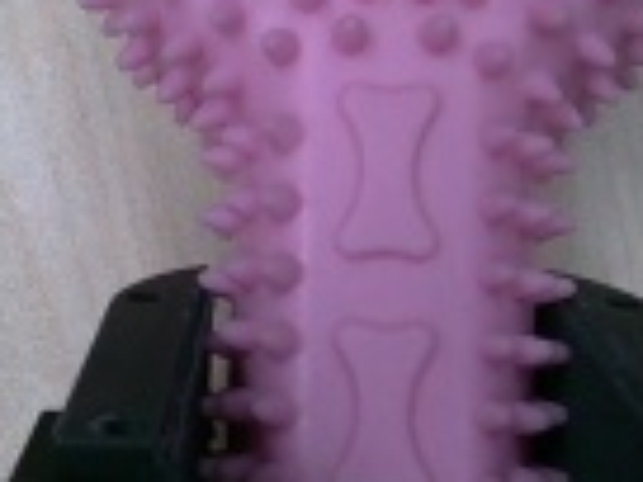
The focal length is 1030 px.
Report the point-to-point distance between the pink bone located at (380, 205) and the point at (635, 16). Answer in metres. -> 0.025 m
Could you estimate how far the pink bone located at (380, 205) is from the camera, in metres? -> 0.074 m
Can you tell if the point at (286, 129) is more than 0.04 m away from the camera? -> yep
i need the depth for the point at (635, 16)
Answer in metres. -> 0.079 m
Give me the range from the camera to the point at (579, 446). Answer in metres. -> 0.080 m
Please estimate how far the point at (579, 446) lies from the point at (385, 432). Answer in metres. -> 0.017 m
